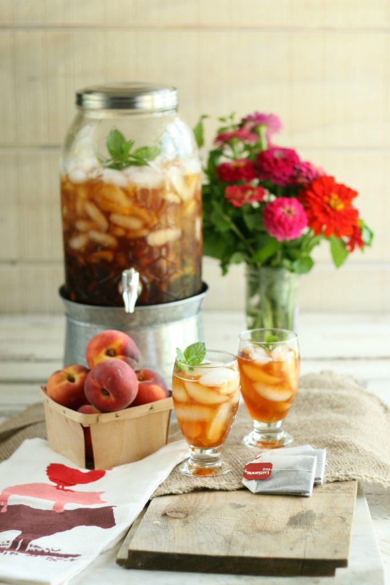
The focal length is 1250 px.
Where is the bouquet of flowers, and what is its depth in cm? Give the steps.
Position in the image: (273, 203)
Opposite edges: (194, 131), (340, 264)
Apparent size = √((340 - 194)² + (264 - 131)²) = 197 px
Physical size ≈ 26.4 cm
Distance = focal length × physical size / apparent size = 1250 × 26.4 / 197 = 167.5 cm
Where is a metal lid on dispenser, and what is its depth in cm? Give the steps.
Position in the image: (128, 97)
Opposite edges: (76, 97), (176, 97)
Apparent size = 176 - 76 = 100 px
Physical size ≈ 12.3 cm
Distance = focal length × physical size / apparent size = 1250 × 12.3 / 100 = 153.8 cm
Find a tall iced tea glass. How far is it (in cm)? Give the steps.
Position in the image: (205, 409)
Opposite edges: (202, 476), (210, 350)
Apparent size = √((210 - 202)² + (476 - 350)²) = 126 px
Physical size ≈ 13.5 cm
Distance = focal length × physical size / apparent size = 1250 × 13.5 / 126 = 133.9 cm
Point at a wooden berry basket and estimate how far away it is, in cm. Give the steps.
Position in the image: (107, 432)
Opposite edges: (47, 432), (168, 432)
Apparent size = 168 - 47 = 121 px
Physical size ≈ 13.6 cm
Distance = focal length × physical size / apparent size = 1250 × 13.6 / 121 = 140.5 cm
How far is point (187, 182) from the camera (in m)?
1.567
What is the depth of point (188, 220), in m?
1.580
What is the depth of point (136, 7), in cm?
200.1
